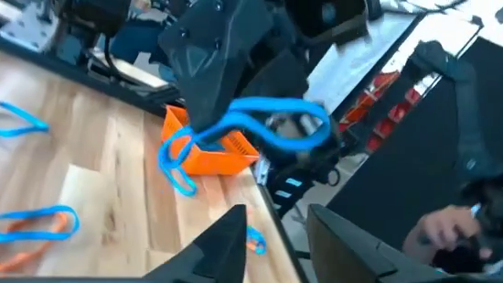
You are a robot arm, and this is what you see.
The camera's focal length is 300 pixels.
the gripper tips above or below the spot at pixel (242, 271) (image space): above
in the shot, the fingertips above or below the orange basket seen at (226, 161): below
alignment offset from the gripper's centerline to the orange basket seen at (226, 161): 56 millimetres to the left and 101 millimetres down
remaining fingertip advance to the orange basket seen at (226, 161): 362 millimetres
